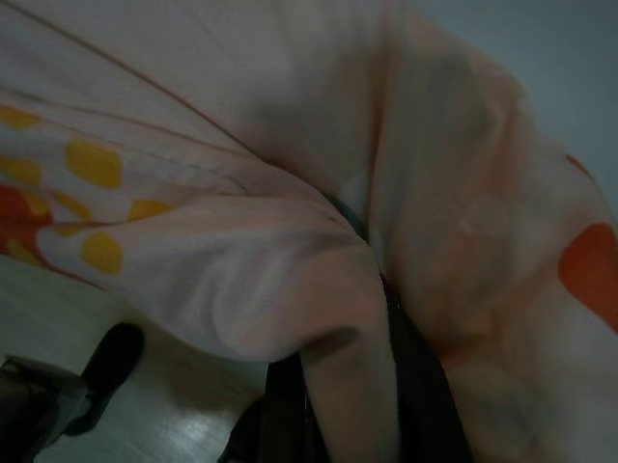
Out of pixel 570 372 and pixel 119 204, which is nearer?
pixel 570 372

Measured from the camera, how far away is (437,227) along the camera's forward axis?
3.28 inches

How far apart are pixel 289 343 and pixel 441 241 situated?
0.039m

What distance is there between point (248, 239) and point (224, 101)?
0.133 feet

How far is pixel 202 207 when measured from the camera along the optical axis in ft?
0.265

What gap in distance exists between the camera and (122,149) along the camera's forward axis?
89 millimetres

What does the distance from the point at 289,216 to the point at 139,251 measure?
32 mm

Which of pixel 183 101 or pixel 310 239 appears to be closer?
pixel 310 239

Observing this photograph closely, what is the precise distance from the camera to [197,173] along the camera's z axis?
0.090 meters

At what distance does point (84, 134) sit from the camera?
9.0 cm

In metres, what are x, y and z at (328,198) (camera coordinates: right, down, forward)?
(0.006, -0.008, 0.104)

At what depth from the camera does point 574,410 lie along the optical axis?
0.230 ft

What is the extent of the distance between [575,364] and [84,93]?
11.8 centimetres

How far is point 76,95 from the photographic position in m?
0.093

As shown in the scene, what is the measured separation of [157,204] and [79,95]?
32 millimetres

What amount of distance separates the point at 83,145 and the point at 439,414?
0.091 m

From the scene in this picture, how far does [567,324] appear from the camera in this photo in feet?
0.238

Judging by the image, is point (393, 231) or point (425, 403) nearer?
point (425, 403)

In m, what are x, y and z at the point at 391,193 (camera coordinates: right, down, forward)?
(0.019, -0.008, 0.090)

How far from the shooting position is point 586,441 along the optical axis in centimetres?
6.9

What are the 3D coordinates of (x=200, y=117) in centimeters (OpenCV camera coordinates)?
(-2.6, -2.7, 9.5)
